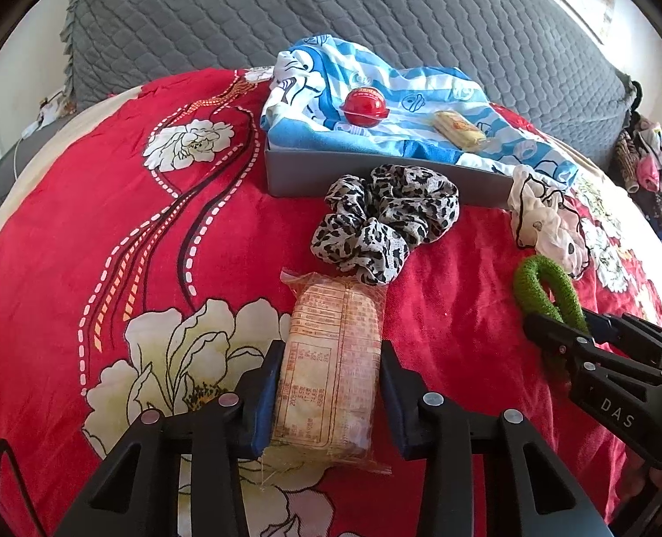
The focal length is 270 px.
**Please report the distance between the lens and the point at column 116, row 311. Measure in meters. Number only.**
0.110

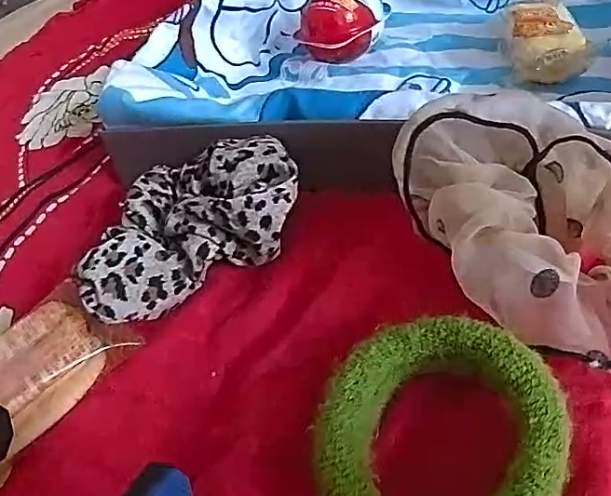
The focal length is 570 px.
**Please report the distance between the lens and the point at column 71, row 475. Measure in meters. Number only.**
0.182

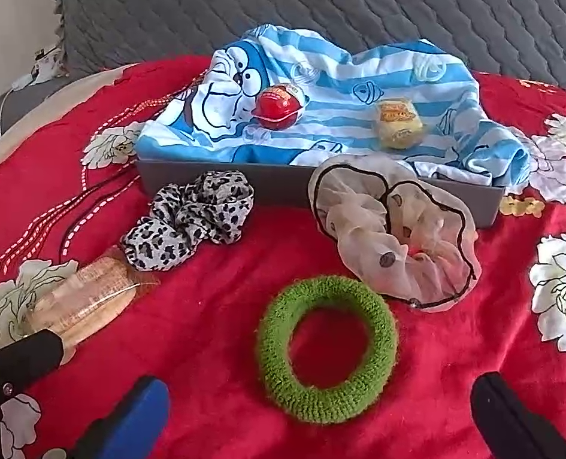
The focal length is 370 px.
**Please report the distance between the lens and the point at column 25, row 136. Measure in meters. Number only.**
0.466

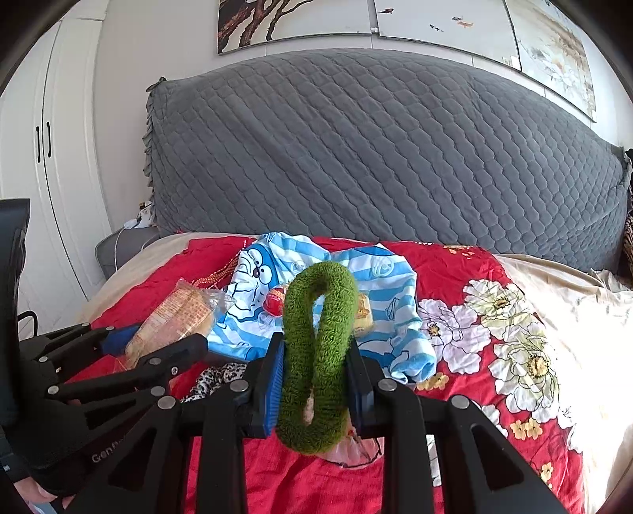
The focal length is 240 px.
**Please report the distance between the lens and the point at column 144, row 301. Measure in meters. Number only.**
0.397

